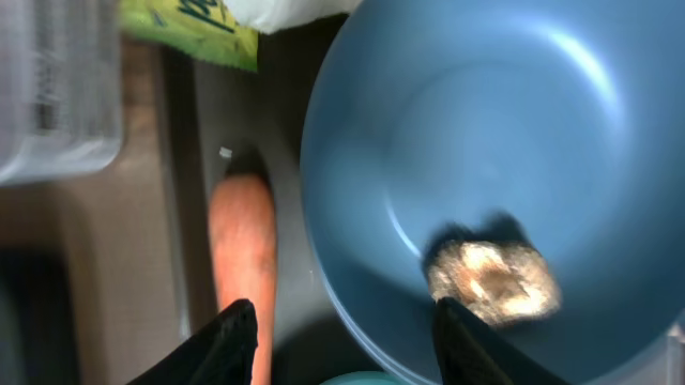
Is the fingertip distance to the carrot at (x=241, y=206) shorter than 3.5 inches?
Yes
